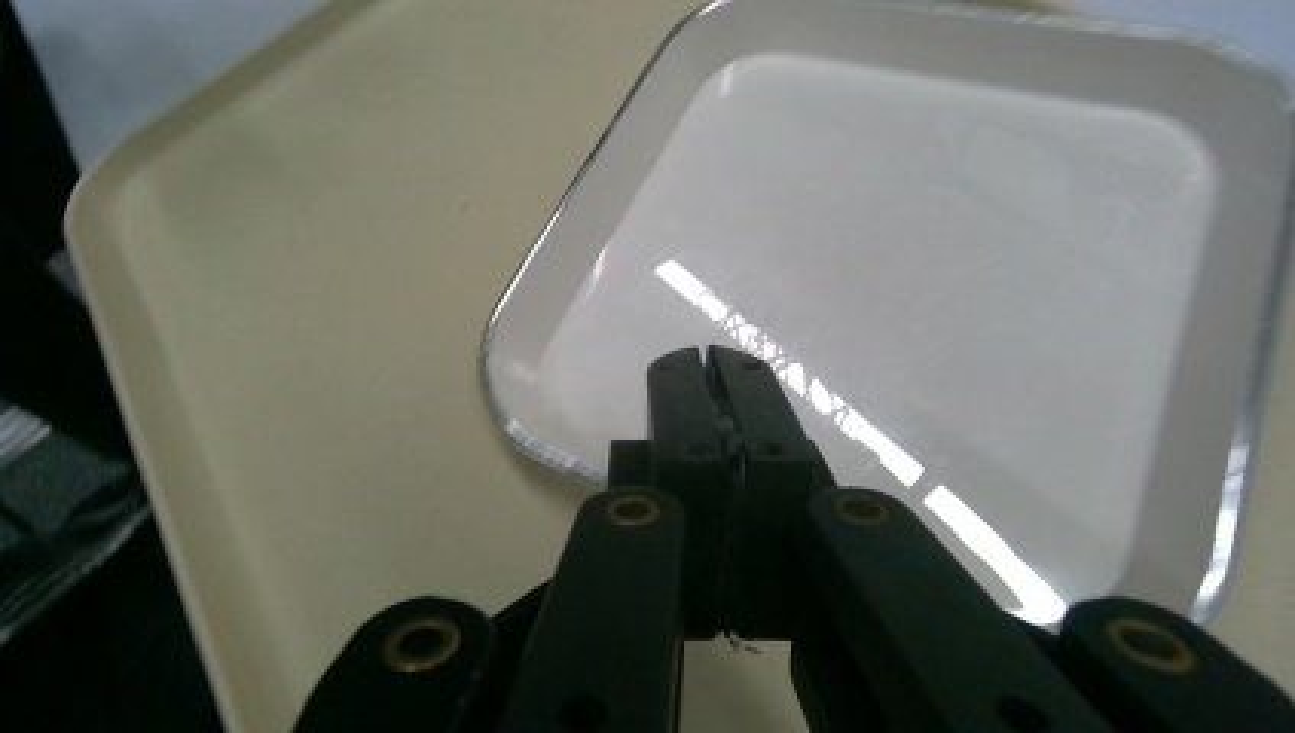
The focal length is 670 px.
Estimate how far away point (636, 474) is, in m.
0.08
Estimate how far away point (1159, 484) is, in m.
0.13
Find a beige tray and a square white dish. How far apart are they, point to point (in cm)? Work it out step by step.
Beige tray: at (303, 230), depth ≈ 22.2 cm
Square white dish: at (933, 203), depth ≈ 17.1 cm
Difference in the image plane ≈ 18.9 cm
Depth difference = 22.2 − 17.1 = 5.1 cm
Distance = √(difference in the image plane² + depth difference²) = √(18.9² + 5.1²) = 19.6 cm
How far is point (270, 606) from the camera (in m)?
0.17
